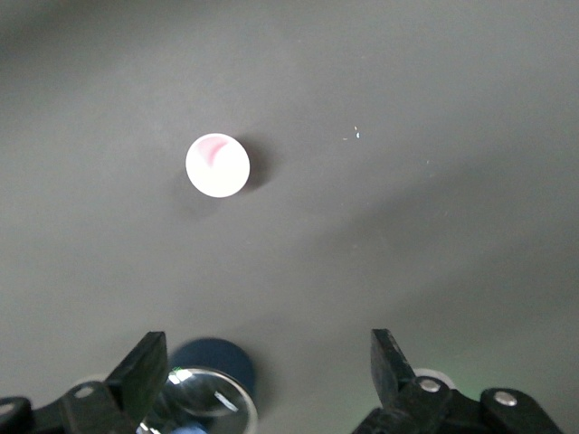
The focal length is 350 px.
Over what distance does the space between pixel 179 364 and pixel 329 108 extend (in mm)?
435

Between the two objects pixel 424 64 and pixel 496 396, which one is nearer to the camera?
pixel 496 396

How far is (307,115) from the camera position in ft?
1.59

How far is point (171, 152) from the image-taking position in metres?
0.49

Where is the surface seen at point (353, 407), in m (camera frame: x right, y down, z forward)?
(0.108, 0.331, 0.617)

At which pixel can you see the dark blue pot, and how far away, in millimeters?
(215, 354), 532 millimeters

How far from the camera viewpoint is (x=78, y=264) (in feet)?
1.72

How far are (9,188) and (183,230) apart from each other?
0.25 m

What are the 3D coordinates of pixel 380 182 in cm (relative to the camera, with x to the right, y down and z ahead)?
(12.9, -5.7, 51.4)

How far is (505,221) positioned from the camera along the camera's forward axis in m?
0.54

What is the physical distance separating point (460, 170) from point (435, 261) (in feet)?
0.48

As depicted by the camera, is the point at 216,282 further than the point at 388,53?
Yes

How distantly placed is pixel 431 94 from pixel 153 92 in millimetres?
381

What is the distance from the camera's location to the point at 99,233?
51.4 cm

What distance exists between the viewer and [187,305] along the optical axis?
21.67 inches

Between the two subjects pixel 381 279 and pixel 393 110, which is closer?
pixel 393 110

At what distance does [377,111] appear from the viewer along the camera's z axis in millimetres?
488

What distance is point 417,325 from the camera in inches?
22.82
